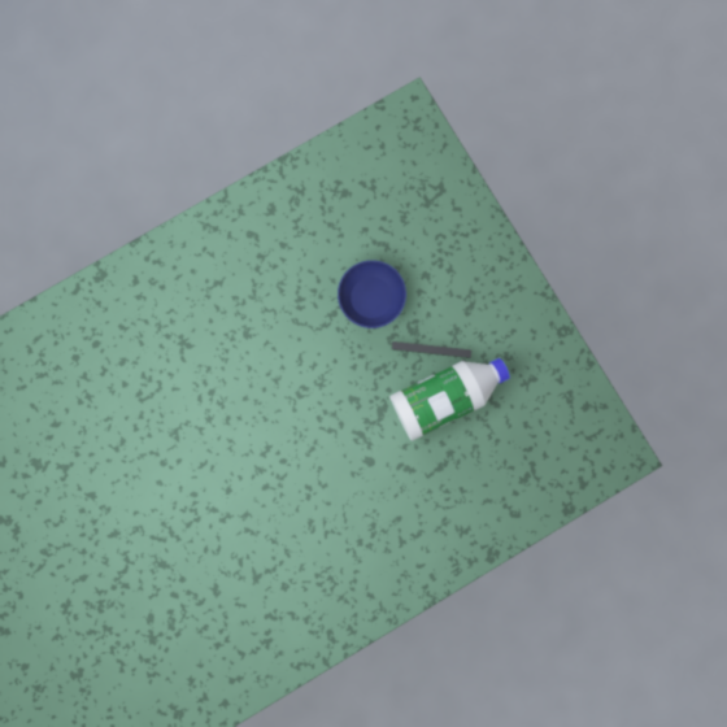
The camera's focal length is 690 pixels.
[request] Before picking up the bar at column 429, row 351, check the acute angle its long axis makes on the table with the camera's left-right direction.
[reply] About 6 deg
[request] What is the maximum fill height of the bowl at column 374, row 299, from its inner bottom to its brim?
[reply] About 0.026 meters
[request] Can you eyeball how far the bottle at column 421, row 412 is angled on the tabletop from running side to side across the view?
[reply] About 26 deg
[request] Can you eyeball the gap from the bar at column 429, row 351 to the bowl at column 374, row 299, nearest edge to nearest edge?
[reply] About 0.024 meters
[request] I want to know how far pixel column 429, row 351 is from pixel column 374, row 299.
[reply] About 0.102 meters
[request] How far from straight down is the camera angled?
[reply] About 5 deg
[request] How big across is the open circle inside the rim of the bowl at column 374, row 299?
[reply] About 0.086 meters
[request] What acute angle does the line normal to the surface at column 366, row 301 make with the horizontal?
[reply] About 90 deg
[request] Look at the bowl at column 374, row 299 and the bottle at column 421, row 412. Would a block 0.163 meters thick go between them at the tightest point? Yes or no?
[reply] No
